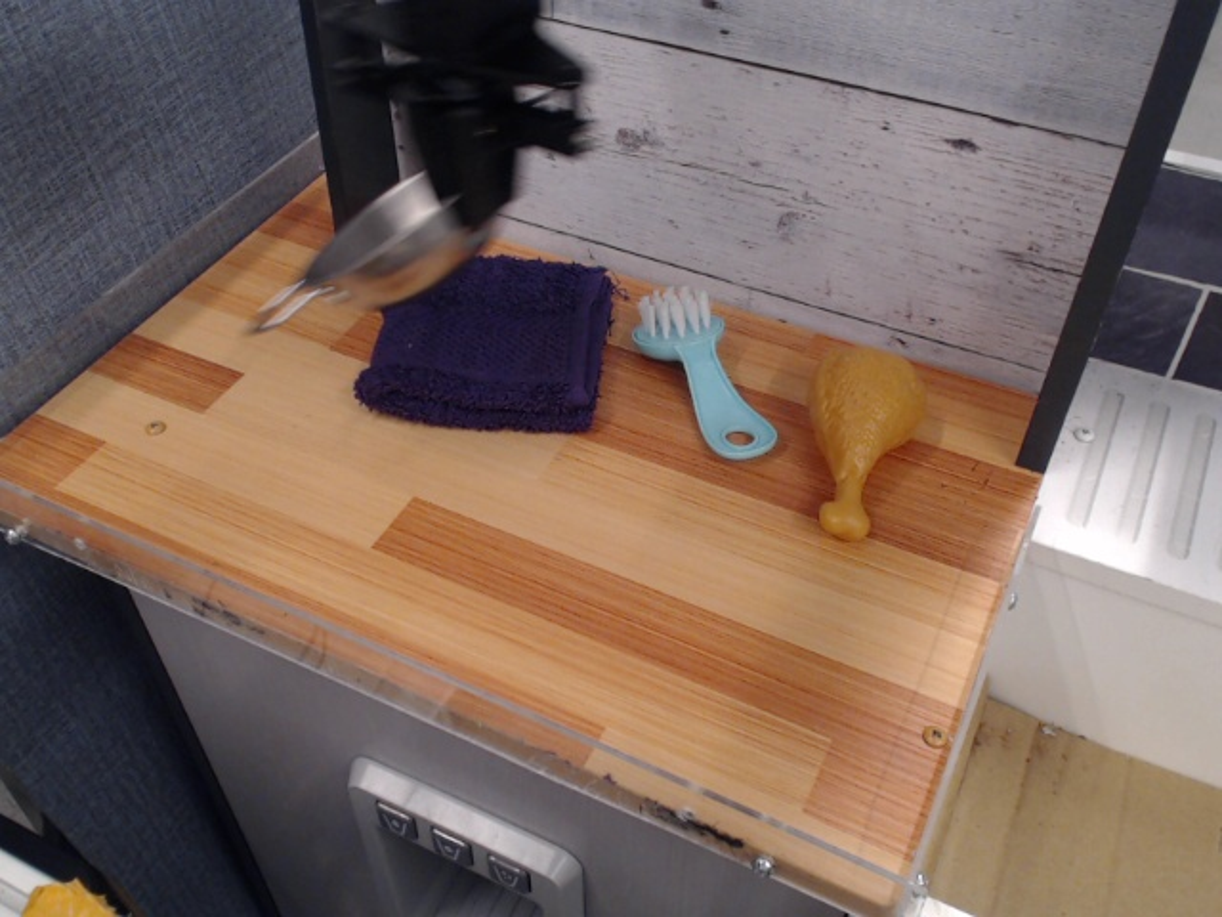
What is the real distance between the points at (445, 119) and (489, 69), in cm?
2.6
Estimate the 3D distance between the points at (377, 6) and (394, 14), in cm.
3.4
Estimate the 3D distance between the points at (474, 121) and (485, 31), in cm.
2.9
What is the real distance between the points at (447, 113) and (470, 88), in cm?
1.1
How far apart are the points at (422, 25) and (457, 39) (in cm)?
1.3
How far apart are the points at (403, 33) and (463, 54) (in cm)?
2.2
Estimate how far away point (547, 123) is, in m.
0.379
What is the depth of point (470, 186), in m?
0.401
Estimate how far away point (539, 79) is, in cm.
36.4
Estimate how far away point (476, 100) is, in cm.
38.3
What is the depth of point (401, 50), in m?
0.382
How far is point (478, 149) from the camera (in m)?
0.389
